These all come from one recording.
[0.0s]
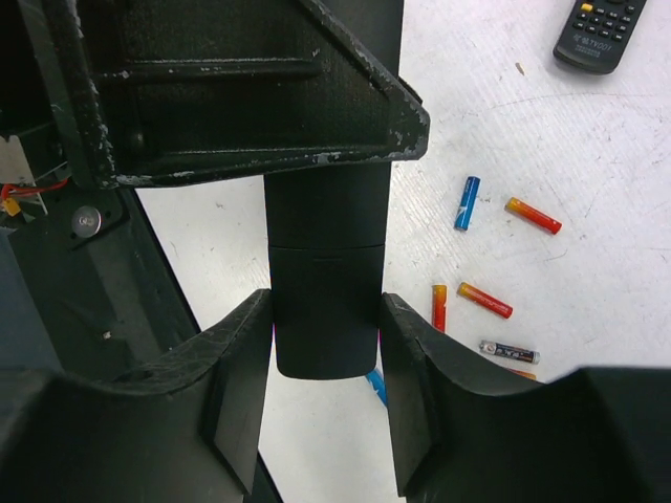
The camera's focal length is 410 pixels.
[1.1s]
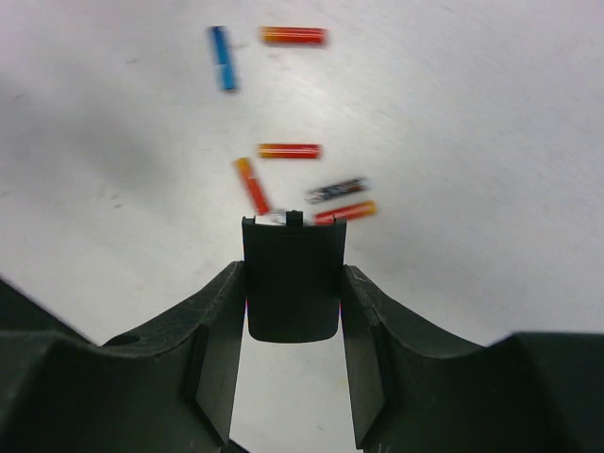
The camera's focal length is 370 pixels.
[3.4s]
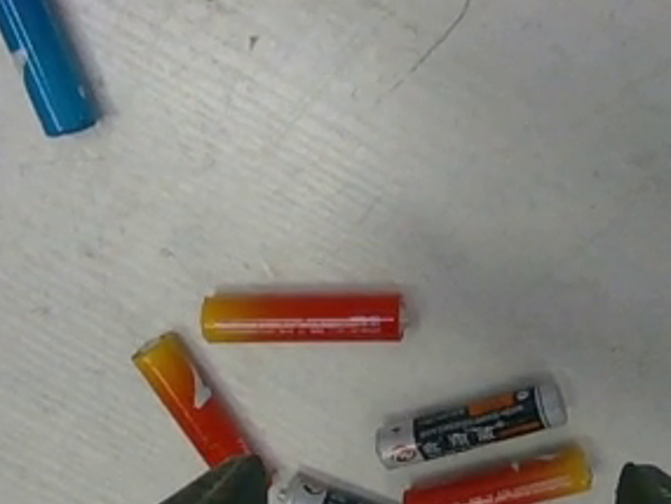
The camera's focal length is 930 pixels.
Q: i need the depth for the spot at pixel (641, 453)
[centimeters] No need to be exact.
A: 20 cm
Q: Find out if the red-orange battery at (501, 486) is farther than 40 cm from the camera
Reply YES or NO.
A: NO
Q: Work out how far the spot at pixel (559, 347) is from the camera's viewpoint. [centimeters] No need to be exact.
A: 20 cm
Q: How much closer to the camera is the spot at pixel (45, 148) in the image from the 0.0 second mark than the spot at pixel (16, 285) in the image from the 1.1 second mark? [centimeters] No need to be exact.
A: 23 cm
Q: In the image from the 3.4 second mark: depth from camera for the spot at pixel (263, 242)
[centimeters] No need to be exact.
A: 20 cm
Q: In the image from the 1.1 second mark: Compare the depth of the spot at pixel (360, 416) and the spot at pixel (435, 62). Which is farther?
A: the spot at pixel (435, 62)
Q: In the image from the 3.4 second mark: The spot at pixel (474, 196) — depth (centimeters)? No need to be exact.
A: 19 cm
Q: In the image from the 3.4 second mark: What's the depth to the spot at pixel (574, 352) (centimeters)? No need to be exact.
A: 20 cm
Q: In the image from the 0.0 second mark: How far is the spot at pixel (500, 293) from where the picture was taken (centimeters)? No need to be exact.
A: 33 cm
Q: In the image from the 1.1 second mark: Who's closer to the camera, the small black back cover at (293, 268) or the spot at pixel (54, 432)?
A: the spot at pixel (54, 432)
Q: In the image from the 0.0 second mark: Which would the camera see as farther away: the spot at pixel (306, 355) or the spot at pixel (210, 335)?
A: the spot at pixel (306, 355)
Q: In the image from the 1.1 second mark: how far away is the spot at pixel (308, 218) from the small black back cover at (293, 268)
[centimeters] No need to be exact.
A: 13 cm
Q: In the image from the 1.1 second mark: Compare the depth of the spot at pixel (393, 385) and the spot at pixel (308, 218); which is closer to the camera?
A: the spot at pixel (393, 385)
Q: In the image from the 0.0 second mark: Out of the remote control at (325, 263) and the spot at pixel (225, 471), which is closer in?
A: the spot at pixel (225, 471)
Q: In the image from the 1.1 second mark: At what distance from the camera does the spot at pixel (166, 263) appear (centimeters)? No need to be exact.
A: 29 cm
